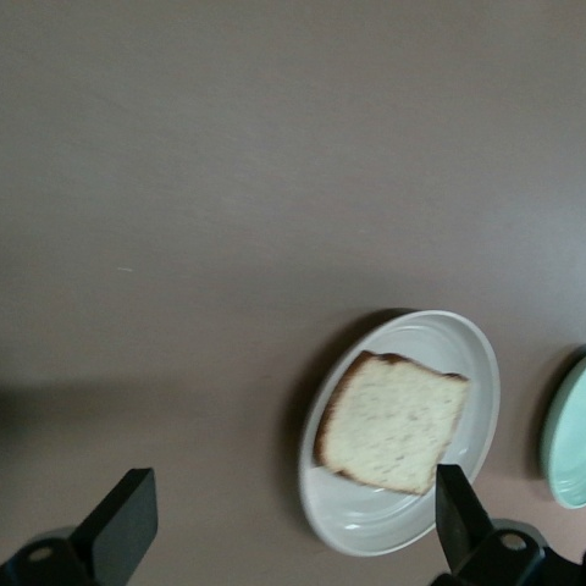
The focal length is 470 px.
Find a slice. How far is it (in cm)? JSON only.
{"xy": [393, 409], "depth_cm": 35.7}
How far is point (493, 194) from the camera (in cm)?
40.0
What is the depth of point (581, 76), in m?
0.436
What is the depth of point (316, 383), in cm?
33.5
